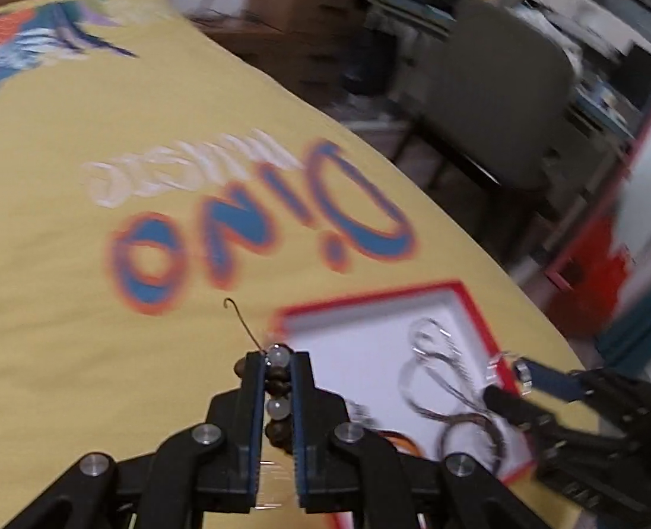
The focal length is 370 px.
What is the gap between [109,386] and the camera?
229 millimetres

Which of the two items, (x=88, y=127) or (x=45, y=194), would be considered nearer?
(x=45, y=194)

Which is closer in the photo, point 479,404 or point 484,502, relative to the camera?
point 484,502

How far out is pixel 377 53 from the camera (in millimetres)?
1475

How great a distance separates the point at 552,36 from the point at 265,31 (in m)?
1.185

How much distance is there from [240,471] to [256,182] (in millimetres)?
399

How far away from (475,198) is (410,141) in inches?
27.55

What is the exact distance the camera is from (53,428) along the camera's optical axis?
0.190 m

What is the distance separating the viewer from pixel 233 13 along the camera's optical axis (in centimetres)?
151.2

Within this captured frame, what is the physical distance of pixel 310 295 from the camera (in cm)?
34.7

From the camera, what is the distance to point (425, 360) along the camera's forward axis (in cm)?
33.7

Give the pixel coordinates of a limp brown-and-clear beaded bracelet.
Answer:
[278, 390]

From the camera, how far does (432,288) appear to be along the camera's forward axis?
13.99 inches

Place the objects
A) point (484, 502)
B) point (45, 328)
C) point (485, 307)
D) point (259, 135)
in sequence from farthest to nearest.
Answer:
point (259, 135), point (485, 307), point (45, 328), point (484, 502)

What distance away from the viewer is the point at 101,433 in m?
0.205

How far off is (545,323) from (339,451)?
0.479 metres

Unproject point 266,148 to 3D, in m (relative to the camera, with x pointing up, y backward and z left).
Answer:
(0.164, -0.493, 0.080)

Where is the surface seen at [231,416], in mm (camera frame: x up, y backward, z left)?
(-37, -81, 22)
